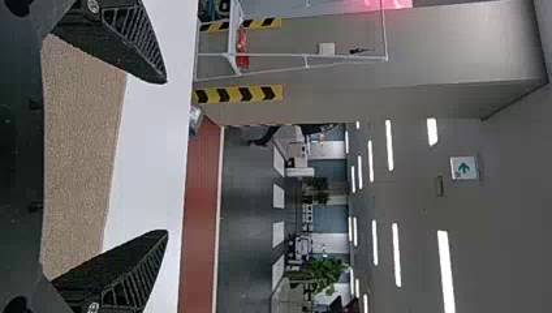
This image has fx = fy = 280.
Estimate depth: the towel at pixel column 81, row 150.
32.8 centimetres.
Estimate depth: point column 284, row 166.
908.7 centimetres.
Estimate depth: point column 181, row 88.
58.7 centimetres.
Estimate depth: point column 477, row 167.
277.8 centimetres.
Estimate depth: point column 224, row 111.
263.4 centimetres.
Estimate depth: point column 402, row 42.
218.2 centimetres.
